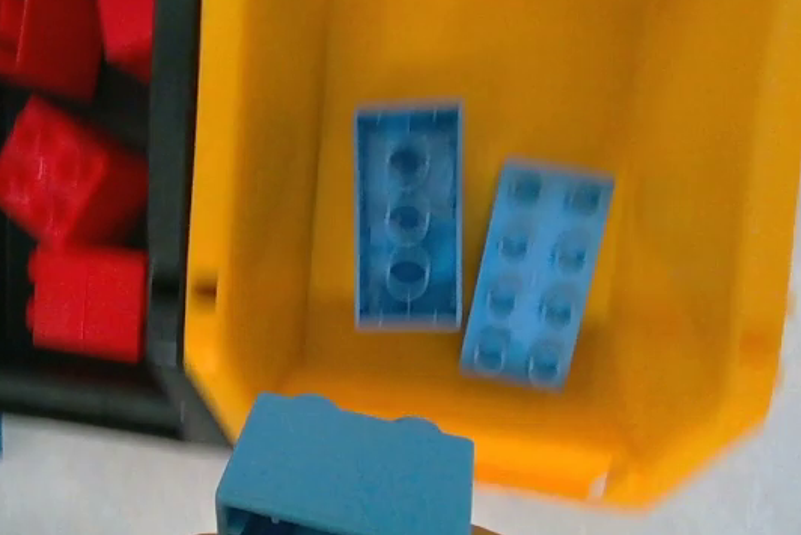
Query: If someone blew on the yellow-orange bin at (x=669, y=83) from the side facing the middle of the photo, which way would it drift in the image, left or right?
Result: right
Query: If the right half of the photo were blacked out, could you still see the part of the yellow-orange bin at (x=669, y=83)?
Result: no
